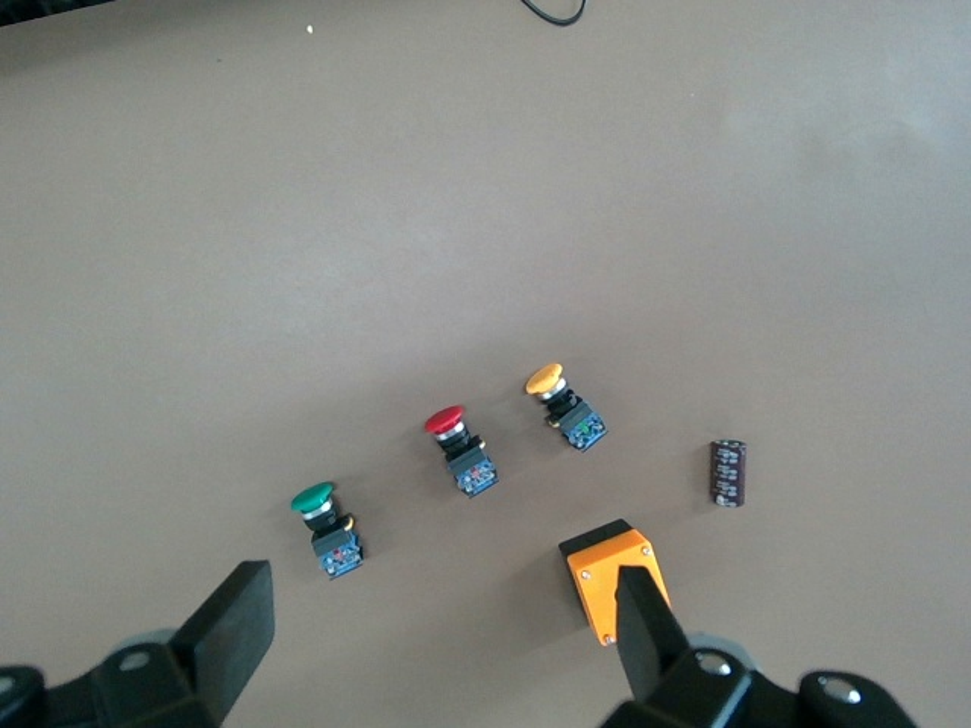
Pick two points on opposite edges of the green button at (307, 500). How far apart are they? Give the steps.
Actual span ≈ 3.9 cm
Edges: (292, 509), (332, 488)
Span in the image = sqrt((332 - 292)^2 + (509 - 488)^2) = 45 px
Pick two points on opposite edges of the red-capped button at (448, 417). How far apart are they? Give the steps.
Actual span ≈ 3.7 cm
Edges: (426, 429), (462, 411)
Span in the image = sqrt((462 - 426)^2 + (429 - 411)^2) = 40 px
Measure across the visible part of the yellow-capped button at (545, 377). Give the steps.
Actual span ≈ 3.7 cm
Edges: (530, 393), (559, 364)
Span in the image = sqrt((559 - 530)^2 + (393 - 364)^2) = 41 px
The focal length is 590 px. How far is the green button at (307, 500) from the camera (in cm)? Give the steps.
Distance from the camera = focal length * actual span / span in the image = 590 * 3.9 / 45 = 51.1 cm
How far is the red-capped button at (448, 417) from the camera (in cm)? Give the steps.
Distance from the camera = focal length * actual span / span in the image = 590 * 3.7 / 40 = 54.6 cm
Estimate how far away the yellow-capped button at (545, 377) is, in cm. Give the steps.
Distance from the camera = focal length * actual span / span in the image = 590 * 3.7 / 41 = 53.2 cm
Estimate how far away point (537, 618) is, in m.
0.581
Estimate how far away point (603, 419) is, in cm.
57.1
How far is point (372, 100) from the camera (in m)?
0.513
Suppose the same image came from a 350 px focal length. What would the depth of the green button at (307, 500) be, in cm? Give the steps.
Distance from the camera = focal length * actual span / span in the image = 350 * 3.9 / 45 = 30.3 cm
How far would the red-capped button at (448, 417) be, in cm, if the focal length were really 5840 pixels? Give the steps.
Distance from the camera = focal length * actual span / span in the image = 5840 * 3.7 / 40 = 540.2 cm
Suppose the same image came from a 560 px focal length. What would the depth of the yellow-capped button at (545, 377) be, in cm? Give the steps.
Distance from the camera = focal length * actual span / span in the image = 560 * 3.7 / 41 = 50.5 cm
